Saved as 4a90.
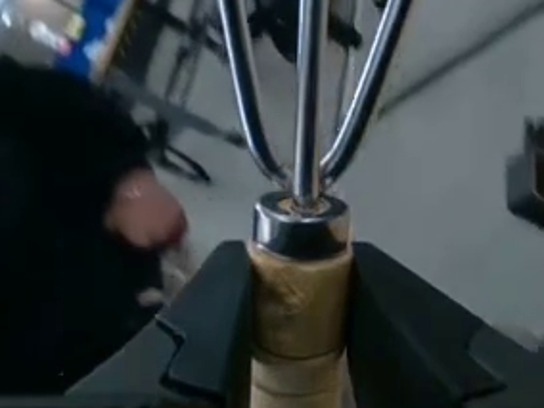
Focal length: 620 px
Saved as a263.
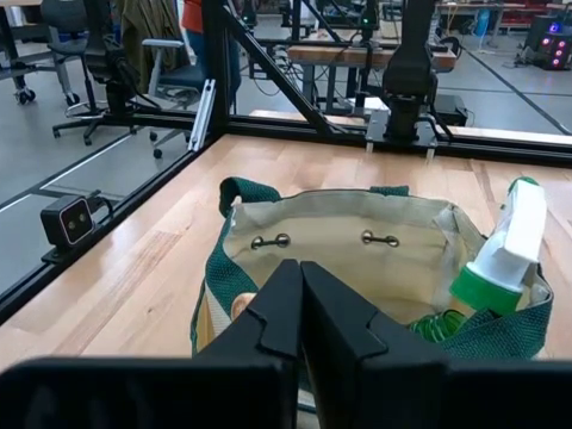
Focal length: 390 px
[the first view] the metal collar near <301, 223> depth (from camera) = 9.2 cm
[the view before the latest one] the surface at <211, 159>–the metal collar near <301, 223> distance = 384.9 cm
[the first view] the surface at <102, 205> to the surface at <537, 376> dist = 72.3 cm
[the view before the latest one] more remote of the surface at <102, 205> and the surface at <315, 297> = the surface at <102, 205>
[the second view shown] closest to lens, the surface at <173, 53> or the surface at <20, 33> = the surface at <173, 53>
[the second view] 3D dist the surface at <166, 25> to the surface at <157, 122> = 202.3 cm
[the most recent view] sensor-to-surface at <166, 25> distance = 248.1 cm
